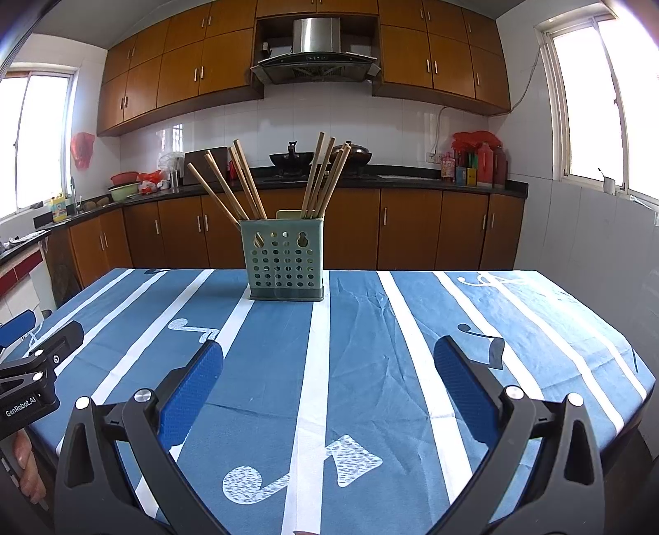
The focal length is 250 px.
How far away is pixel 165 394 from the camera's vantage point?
6.5 cm

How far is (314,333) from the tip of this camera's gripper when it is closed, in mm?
232

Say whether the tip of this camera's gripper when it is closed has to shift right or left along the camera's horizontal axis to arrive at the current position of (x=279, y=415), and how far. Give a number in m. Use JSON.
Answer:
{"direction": "left", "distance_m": 0.051}

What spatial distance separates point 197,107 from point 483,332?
2375 mm

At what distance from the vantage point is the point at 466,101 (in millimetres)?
1491

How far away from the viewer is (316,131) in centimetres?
185.0

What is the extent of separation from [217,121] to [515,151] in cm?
252.3

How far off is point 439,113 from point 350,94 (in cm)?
79.1

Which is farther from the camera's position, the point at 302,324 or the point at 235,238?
the point at 235,238

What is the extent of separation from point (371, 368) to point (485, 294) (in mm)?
327

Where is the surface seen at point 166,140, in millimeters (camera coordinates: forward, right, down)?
(1815, -1532, -1196)

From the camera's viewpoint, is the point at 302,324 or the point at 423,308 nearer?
the point at 302,324

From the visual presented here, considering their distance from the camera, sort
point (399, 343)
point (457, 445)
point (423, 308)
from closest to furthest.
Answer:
point (457, 445), point (399, 343), point (423, 308)

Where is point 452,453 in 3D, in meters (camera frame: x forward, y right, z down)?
(0.167, 0.114, 0.172)

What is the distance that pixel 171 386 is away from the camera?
0.070 m

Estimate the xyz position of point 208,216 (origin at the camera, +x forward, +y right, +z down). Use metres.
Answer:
(1.521, -0.794, -0.335)

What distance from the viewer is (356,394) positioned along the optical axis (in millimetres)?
248

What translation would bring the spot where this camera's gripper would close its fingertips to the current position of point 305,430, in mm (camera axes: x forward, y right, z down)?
(75, -24, 118)

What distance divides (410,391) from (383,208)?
1399mm

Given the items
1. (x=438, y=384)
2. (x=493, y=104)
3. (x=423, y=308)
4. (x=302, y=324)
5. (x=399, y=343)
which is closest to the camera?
(x=438, y=384)

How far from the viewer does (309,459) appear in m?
0.174

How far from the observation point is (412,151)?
6.254ft

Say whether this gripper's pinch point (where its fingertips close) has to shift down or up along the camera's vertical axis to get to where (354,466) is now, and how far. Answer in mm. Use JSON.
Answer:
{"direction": "down", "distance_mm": 134}

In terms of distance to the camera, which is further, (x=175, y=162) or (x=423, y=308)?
(x=175, y=162)

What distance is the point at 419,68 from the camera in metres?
1.325

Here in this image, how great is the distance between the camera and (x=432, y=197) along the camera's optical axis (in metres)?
1.497

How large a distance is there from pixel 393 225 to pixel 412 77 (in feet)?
3.659
